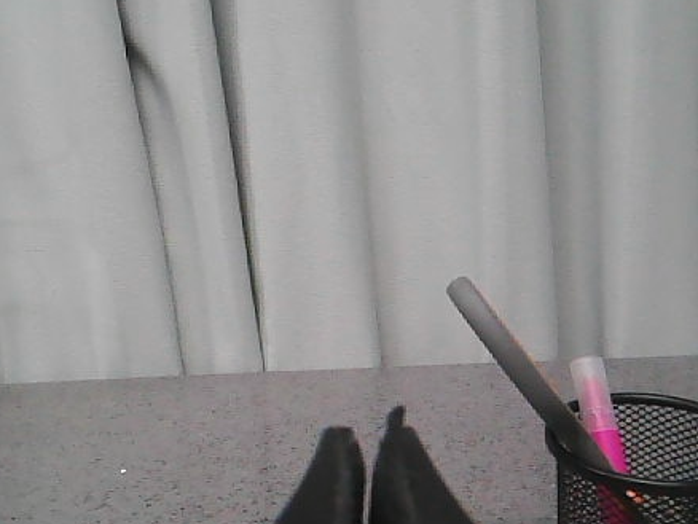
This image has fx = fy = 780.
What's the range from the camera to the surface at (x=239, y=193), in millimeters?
The camera is separated from the surface at (x=239, y=193) by 678mm.
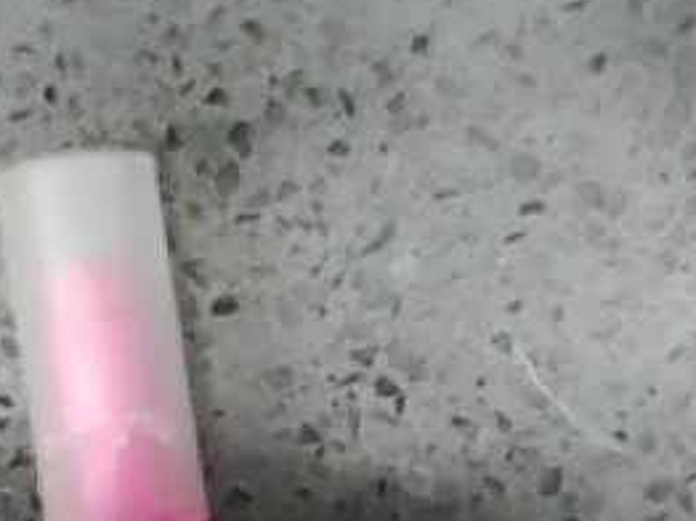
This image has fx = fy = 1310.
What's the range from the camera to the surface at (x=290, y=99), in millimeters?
The camera is separated from the surface at (x=290, y=99) by 129mm.
